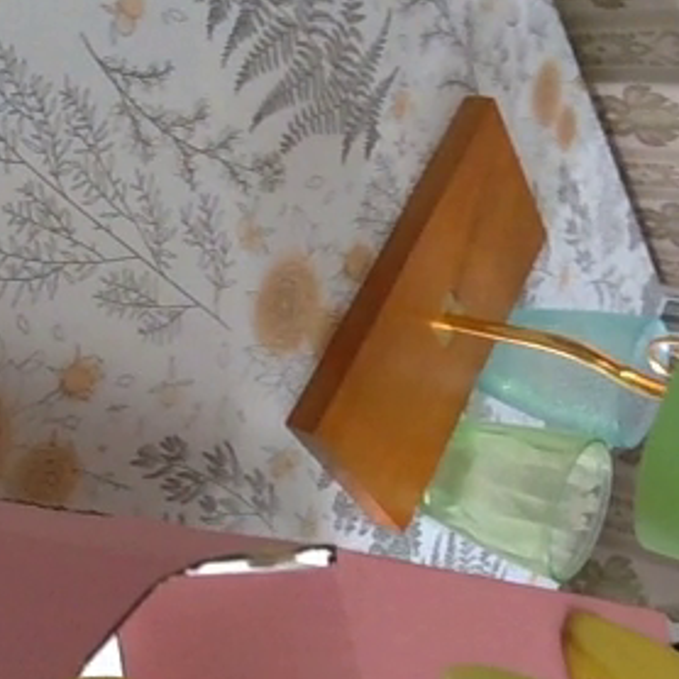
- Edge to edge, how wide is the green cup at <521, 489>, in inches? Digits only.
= 3.8
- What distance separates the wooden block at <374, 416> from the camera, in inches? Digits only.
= 18.9
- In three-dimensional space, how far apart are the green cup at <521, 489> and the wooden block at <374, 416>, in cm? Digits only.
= 9.8
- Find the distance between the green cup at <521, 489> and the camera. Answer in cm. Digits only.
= 51.4
